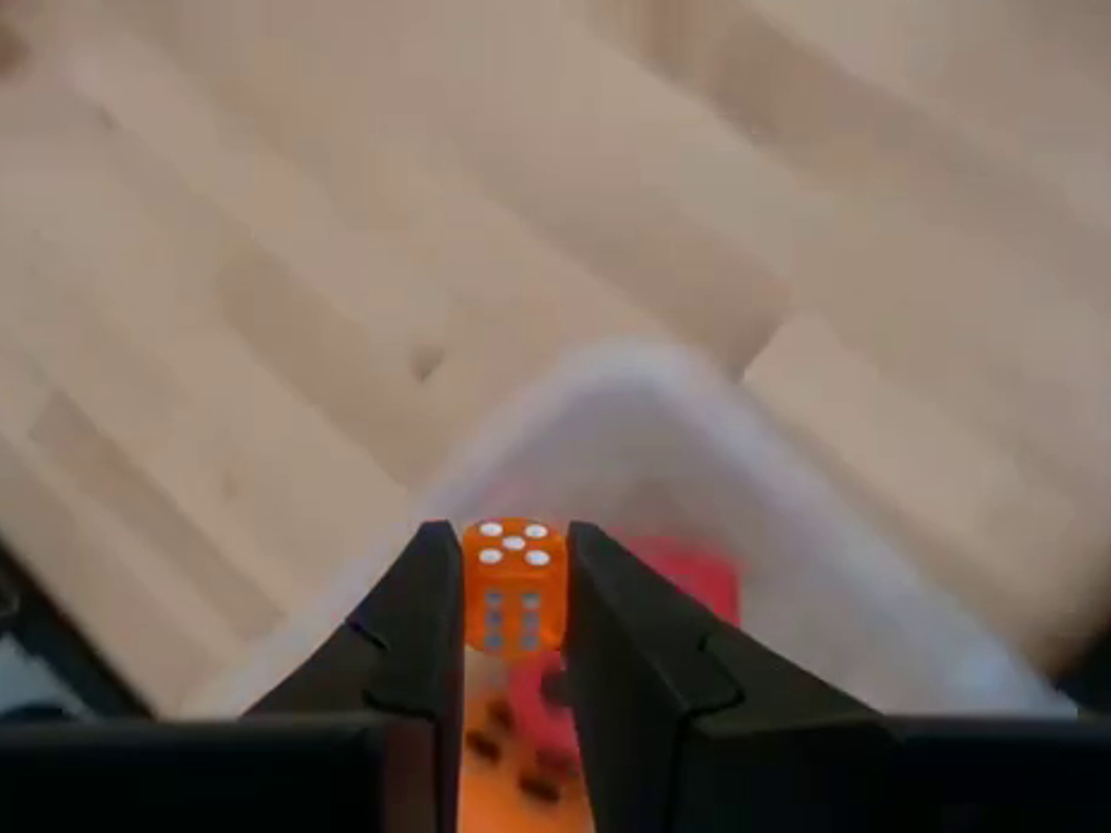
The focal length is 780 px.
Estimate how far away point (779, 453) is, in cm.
35.0
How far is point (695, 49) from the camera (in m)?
0.369
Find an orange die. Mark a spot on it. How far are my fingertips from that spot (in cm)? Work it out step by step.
Where the fingertips would meet: at (518, 560), depth ≈ 10.9 cm
Orange die: at (511, 546), depth ≈ 9.9 cm
Ahead = object depth − fingertip depth = 9.9 − 10.9 = -1.0 cm
Right of the fingertips ≈ -0.2 cm
Down from the fingertips ≈ -0.3 cm
Total distance = √(ahead² + right² + down²) = √((-1.0)² + (-0.2)² + (-0.3)²) = 1.1 cm
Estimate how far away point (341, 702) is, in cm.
6.1
